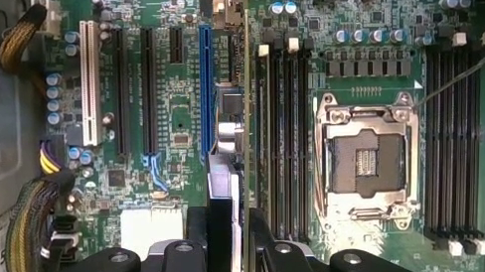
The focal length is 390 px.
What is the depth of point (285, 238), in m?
0.287
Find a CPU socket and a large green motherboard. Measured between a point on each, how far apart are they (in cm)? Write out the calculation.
CPU socket: pixel (366, 145), depth ≈ 28.3 cm
Large green motherboard: pixel (144, 170), depth ≈ 28.4 cm
Difference across the image ≈ 16.1 cm
Depth difference = 28.4 − 28.3 = 0.1 cm
Total distance = √(difference across the image² + depth difference²) = √(16.1² + 0.1²) = 16.1 cm
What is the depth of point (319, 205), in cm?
28.6
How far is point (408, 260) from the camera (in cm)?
29.0
